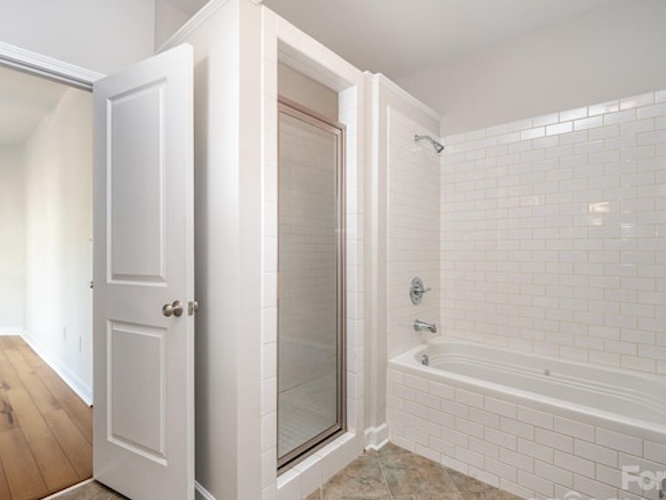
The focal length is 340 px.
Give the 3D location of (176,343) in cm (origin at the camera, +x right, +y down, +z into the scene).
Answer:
(-66, 40, 145)

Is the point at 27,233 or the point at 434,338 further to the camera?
the point at 27,233

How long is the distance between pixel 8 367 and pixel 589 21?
5765 mm

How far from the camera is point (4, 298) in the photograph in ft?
16.4

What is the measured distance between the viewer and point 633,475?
142 centimetres

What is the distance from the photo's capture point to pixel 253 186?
1.48 metres

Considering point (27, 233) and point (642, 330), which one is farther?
point (27, 233)

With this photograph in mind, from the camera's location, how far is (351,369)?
2.05 metres

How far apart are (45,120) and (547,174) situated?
517 cm

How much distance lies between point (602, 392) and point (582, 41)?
2257 millimetres

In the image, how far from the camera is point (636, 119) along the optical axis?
2115 millimetres

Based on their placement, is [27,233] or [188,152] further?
[27,233]

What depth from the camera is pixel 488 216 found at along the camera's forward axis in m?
2.66

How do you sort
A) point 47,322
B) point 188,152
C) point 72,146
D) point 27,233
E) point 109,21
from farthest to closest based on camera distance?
point 27,233 → point 47,322 → point 72,146 → point 109,21 → point 188,152

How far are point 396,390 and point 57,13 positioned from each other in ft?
8.92

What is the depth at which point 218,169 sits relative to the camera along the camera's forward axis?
151 centimetres

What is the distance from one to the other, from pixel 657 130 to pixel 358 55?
2.06 m

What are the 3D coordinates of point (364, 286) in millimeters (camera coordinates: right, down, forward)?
(199, 232, 2133)

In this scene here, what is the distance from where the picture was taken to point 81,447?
6.78 feet

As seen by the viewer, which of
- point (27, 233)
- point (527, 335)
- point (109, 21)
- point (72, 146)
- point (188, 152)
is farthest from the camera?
point (27, 233)

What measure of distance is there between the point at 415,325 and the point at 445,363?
17.1 inches

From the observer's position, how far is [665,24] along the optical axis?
80.0 inches

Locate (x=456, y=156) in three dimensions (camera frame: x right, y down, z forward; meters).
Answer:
(1.01, -0.76, 2.84)
